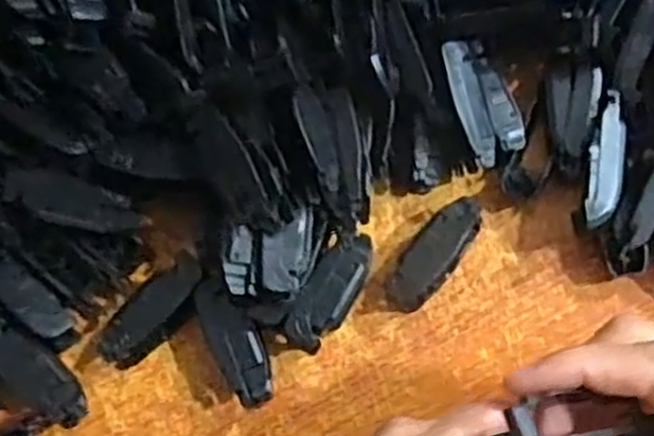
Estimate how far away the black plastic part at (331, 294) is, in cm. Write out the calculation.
Endpoints: (368, 239), (292, 346)
True size ≈ 5.1 cm
Apparent size = sqrt((368 - 292)^2 + (346 - 239)^2) = 131 px
Focal length ≈ 830 px
Distance from the camera = focal length * true size / apparent size = 830 * 5.1 / 131 = 32.3 cm
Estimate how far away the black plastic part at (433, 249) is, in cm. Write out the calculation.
Endpoints: (477, 201), (391, 306)
True size ≈ 5.3 cm
Apparent size = sqrt((477 - 391)^2 + (306 - 201)^2) = 136 px
Distance from the camera = focal length * true size / apparent size = 830 * 5.3 / 136 = 32.3 cm
